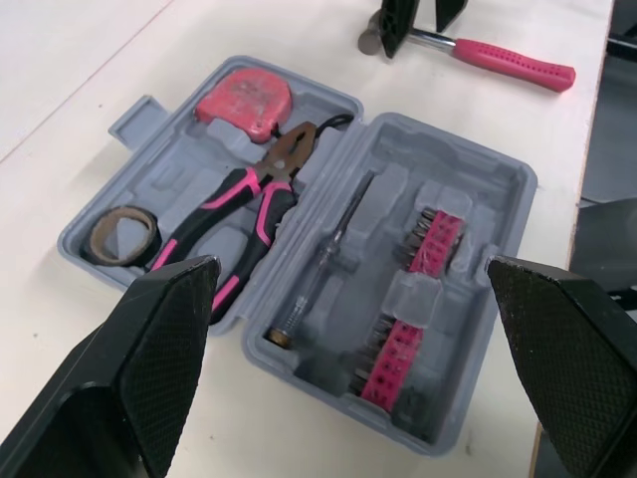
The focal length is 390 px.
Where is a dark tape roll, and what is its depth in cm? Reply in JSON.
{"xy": [96, 253], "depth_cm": 23.3}
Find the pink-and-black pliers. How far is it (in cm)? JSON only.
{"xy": [269, 179], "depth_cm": 26.5}
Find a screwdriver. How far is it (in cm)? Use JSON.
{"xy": [282, 334], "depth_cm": 21.5}
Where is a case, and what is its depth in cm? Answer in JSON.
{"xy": [425, 166], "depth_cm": 27.4}
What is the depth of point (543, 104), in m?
0.328
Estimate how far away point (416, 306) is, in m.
0.222
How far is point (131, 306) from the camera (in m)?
0.069
